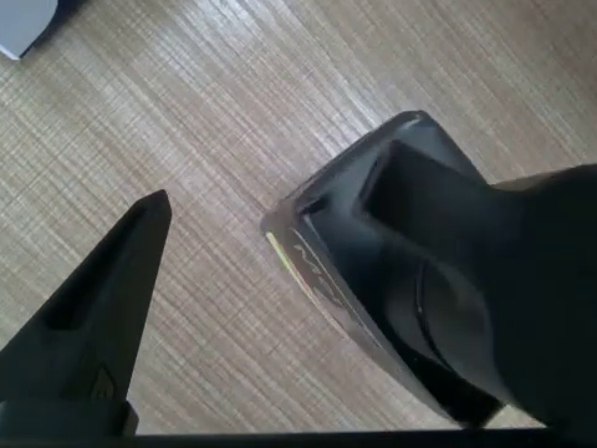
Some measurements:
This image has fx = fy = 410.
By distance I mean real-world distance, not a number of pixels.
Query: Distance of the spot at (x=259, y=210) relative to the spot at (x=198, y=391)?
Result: 3.2 in
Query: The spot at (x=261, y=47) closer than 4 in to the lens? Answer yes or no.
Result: No
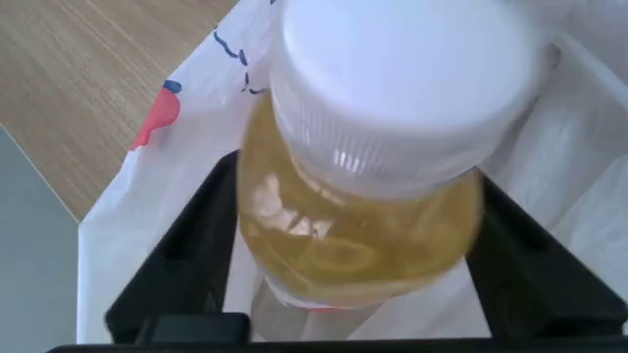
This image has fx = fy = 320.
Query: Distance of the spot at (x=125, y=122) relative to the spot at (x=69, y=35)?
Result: 5.1 in
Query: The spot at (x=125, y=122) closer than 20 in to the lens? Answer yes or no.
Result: Yes
